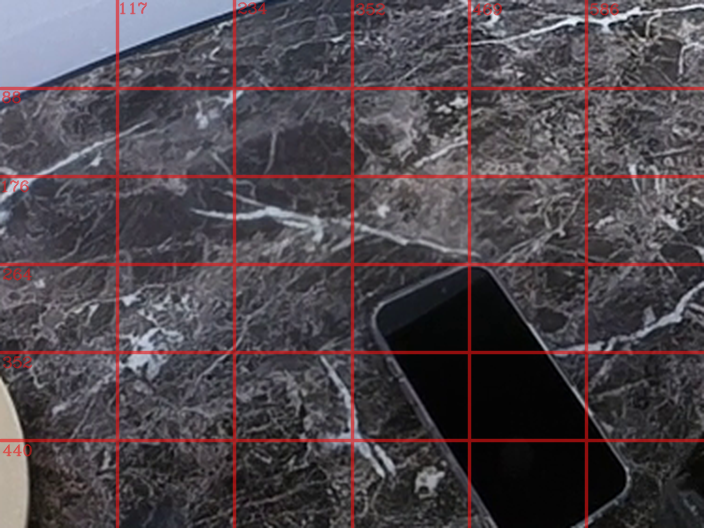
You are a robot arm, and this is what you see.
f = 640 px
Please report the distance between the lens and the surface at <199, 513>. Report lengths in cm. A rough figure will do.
~29 cm
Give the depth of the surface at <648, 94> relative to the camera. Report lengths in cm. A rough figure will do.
~44 cm
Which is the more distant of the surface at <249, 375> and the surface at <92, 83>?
The surface at <92, 83>
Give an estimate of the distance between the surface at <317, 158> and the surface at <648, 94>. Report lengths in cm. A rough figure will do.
~25 cm
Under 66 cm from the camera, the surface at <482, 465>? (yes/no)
Yes
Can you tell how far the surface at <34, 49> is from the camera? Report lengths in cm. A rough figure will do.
~45 cm
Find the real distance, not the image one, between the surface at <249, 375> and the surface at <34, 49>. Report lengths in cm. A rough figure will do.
~32 cm
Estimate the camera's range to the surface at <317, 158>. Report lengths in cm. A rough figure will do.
~40 cm
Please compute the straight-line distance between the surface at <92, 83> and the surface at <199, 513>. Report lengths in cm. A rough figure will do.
~32 cm
